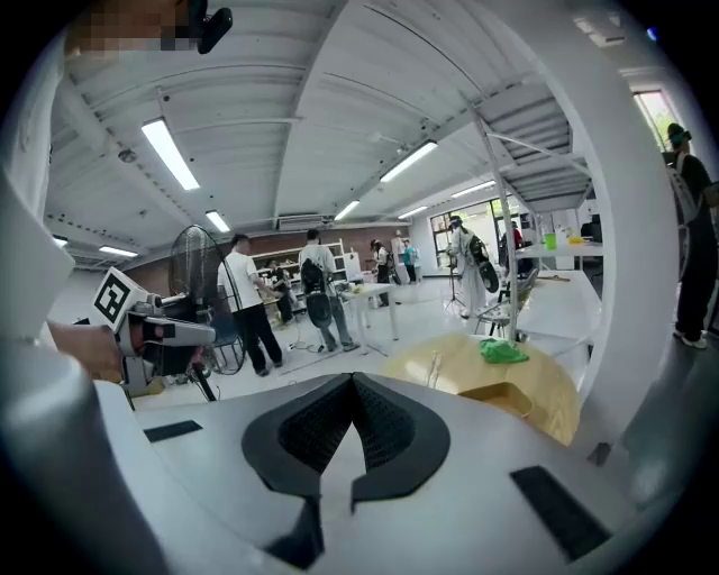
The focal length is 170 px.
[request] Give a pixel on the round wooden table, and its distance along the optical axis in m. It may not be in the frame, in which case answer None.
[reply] column 449, row 365, 0.51 metres
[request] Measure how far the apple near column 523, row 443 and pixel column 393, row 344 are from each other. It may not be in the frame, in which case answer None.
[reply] None
